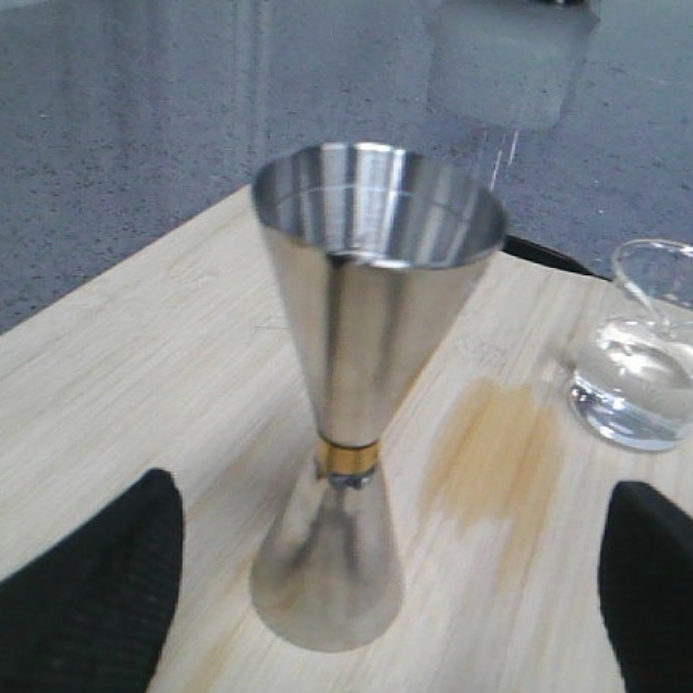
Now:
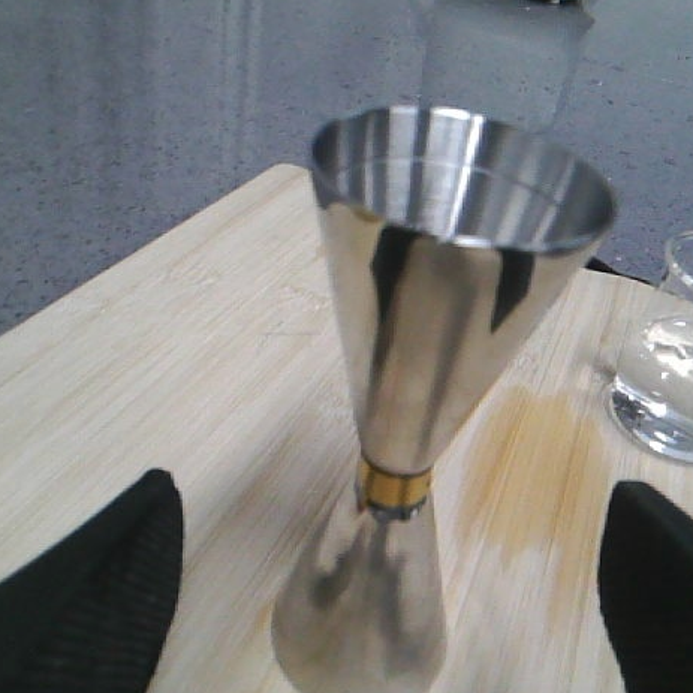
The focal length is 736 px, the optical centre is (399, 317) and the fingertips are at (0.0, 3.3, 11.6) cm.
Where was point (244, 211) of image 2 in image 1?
[241, 214]
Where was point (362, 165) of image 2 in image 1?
[301, 193]
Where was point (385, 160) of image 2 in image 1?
[321, 188]
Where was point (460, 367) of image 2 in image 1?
[390, 361]
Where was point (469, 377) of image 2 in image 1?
[398, 369]
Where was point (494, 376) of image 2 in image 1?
[419, 368]
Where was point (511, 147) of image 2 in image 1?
[427, 174]
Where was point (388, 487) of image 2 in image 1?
[342, 458]
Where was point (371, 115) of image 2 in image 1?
[304, 153]
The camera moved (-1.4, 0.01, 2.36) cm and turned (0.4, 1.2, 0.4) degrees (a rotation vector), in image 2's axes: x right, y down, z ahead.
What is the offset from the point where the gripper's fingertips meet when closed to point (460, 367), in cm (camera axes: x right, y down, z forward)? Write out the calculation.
Same point in image 1: (390, 361)
Lens distortion: small
With the camera's turn undone = (390, 361) rotated by (-0.4, -1.2, -0.4) degrees = (375, 366)
Parallax in x = 375 - 460 = -85 px
Pixels from centre = 375 - 399 = -24 px
Depth = (focal length * move right - pixels from centre * move ahead) / parallax = (736 * (-1.4) - (-24) * 2.36) / (-85) = (-1030.4 - (-56.64)) / (-85) = -973.76 / (-85) = 11.5 cm
Right of the camera = (x - centre x) * depth / focal length = (460 - 399) * 11.5 / 736 = 1.0 cm
Down from the camera = (y - centre y) * depth / focal length = (367 - 317) * 11.5 / 736 = 0.8 cm
Offset = (right, down, depth) - fingertips = (1.0, 0.8, 11.5) - (0.0, 3.3, 11.6) = (1.0, -2.5, -0.1) cm
Between the fingers? no
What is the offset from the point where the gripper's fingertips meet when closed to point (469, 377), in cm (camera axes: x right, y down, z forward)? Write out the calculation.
Same point in image 1: (398, 369)
Lens distortion: small
With the camera's turn undone = (398, 369) rotated by (-0.4, -1.2, -0.4) degrees = (383, 374)
Parallax in x = 383 - 469 = -86 px
Pixels from centre = 383 - 399 = -16 px
Depth = (focal length * move right - pixels from centre * move ahead) / parallax = (736 * (-1.4) - (-16) * 2.36) / (-86) = (-1030.4 - (-37.76)) / (-86) = -992.64 / (-86) = 11.5 cm
Right of the camera = (x - centre x) * depth / focal length = (469 - 399) * 11.5 / 736 = 1.1 cm
Down from the camera = (y - centre y) * depth / focal length = (377 - 317) * 11.5 / 736 = 0.9 cm
Offset = (right, down, depth) - fingertips = (1.1, 0.9, 11.5) - (0.0, 3.3, 11.6) = (1.1, -2.4, -0.1) cm
Between the fingers? no
